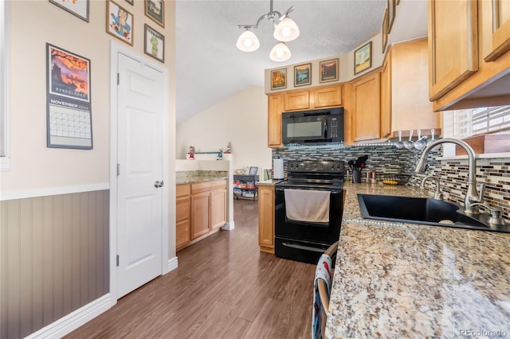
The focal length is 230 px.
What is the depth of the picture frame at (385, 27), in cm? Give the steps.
Edge pixels: (385, 8), (384, 51)
True size ≈ 36.6 cm
Size in pixels = √((385 - 384)² + (51 - 8)²) = 43 px
Distance from the camera = focal length · true size / size in pixels = 230 · 36.6 / 43 = 195.8 cm
